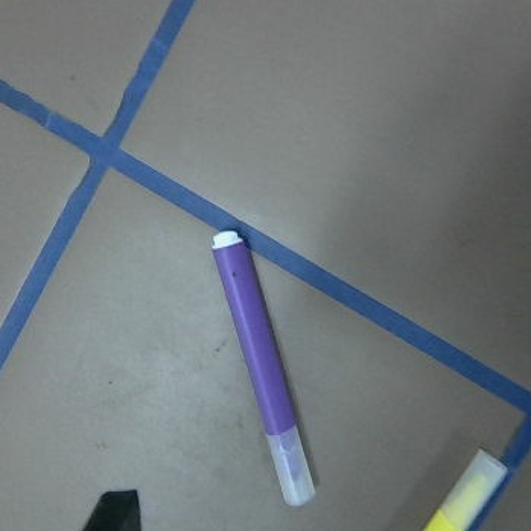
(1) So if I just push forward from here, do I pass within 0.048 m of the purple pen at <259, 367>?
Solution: yes
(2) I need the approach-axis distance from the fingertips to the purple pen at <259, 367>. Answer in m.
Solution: 0.174 m
